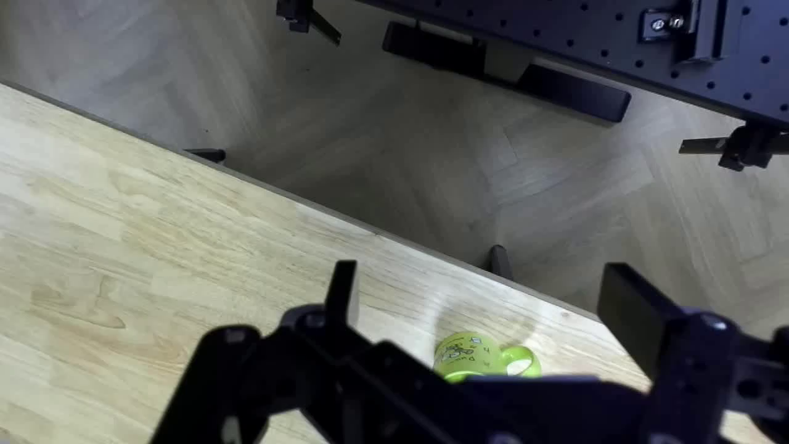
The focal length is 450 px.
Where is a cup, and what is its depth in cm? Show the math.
Location: (469, 357)
Endpoints: (434, 358), (532, 351)
Span in the image = sqrt((532 - 434)^2 + (358 - 351)^2) = 98 px
True span: about 10.6 cm
Depth = focal length * true span / span in the image = 450 * 10.6 / 98 = 48.7 cm
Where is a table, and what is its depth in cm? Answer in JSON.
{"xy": [154, 247], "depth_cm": 57.7}
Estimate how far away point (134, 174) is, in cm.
56.3
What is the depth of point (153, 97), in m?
1.324
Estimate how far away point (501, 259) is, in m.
1.121
